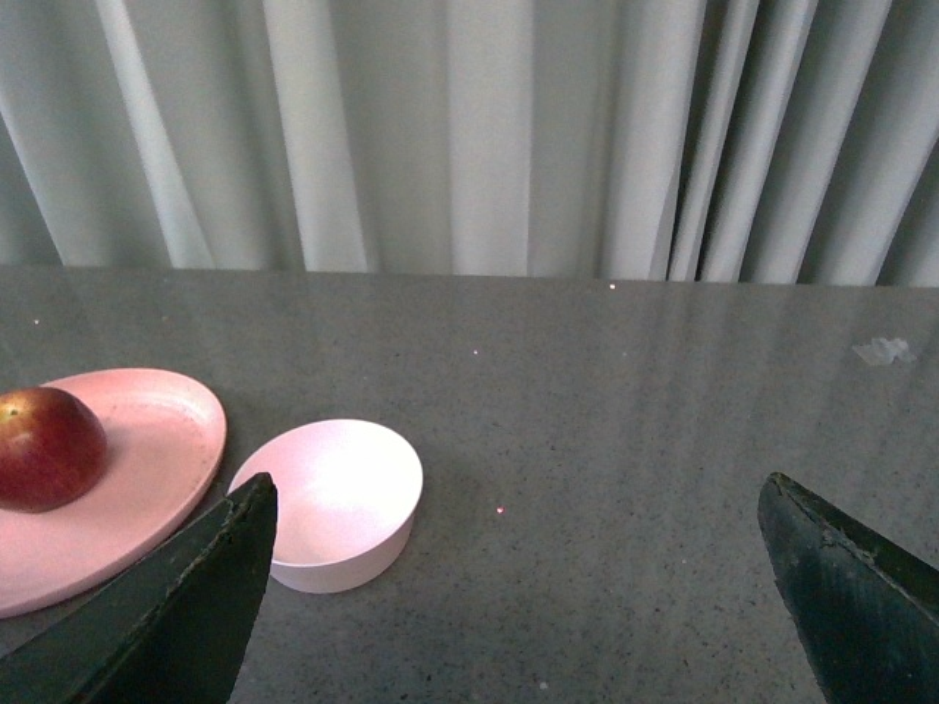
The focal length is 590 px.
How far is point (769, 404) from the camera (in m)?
0.52
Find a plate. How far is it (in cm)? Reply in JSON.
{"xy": [162, 418], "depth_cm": 49.9}
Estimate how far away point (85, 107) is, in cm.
69.8
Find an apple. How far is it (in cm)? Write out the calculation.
Pixel: (53, 440)
Edges: (53, 387), (53, 508)
Span in the image = 508 - 387 = 121 px
Physical span ~ 8.5 cm
Distance = focal length * physical span / span in the image = 590 * 8.5 / 121 = 41.4 cm
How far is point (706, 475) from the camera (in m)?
0.44
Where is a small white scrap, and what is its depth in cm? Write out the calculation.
Pixel: (882, 351)
Edges: (854, 351), (910, 351)
Span in the image = 910 - 854 = 56 px
Physical span ~ 5.6 cm
Distance = focal length * physical span / span in the image = 590 * 5.6 / 56 = 59.0 cm
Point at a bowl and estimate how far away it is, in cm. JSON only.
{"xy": [346, 477], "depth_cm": 43.2}
